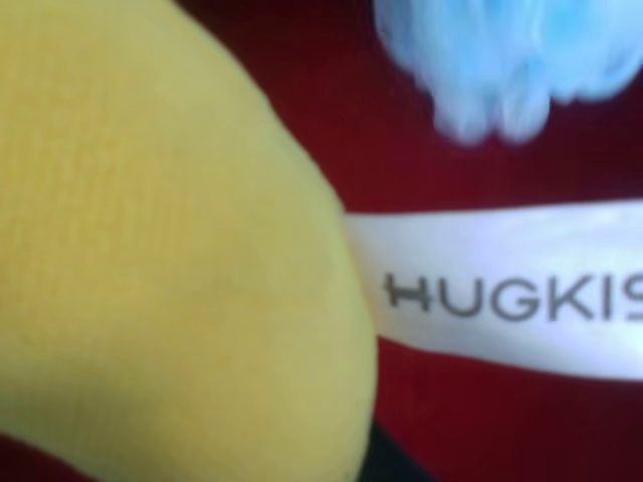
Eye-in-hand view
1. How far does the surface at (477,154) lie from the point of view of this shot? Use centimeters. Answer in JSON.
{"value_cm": 32.1}
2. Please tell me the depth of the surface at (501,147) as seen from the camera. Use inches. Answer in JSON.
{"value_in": 12.8}
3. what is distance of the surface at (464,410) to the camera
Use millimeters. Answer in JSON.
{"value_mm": 336}
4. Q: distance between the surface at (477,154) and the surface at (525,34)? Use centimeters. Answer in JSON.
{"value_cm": 9.2}
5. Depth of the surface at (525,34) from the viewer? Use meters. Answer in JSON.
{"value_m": 0.234}
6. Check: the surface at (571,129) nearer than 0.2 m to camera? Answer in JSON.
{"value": false}
